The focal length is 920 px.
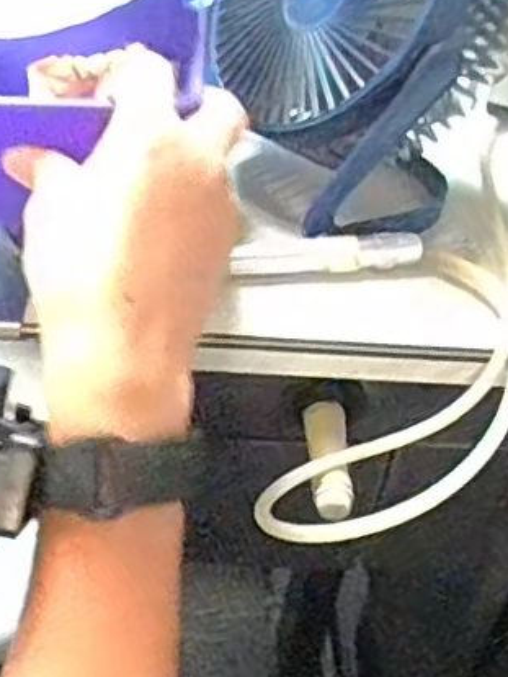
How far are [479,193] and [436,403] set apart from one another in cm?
14.4

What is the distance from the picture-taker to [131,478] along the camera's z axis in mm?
303

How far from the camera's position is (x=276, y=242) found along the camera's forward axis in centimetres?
48.8

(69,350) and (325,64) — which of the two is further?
(325,64)

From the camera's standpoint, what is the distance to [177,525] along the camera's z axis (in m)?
0.33

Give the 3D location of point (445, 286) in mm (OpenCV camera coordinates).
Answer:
(101, -28, 495)

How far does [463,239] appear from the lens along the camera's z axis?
0.52 metres

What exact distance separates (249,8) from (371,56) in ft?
0.34

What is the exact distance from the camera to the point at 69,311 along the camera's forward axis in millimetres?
318

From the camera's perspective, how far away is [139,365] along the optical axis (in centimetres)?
31.3

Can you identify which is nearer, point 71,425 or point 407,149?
point 71,425

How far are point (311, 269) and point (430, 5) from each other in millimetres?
143

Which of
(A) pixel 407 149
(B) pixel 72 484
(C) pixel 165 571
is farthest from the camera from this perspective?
(A) pixel 407 149

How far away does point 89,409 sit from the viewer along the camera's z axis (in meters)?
0.31

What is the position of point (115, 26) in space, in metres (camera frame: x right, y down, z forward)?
(-0.080, -0.178, 0.518)

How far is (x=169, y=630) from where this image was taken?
32.7cm

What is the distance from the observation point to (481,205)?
551 millimetres

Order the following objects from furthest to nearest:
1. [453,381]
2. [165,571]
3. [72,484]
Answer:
[453,381]
[165,571]
[72,484]

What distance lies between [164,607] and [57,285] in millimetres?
120

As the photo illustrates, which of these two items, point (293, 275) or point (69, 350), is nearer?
point (69, 350)

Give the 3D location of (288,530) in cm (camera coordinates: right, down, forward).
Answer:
(1.5, 8.6, 41.7)

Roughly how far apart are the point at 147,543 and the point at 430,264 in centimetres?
25.7

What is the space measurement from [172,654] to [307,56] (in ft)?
1.05
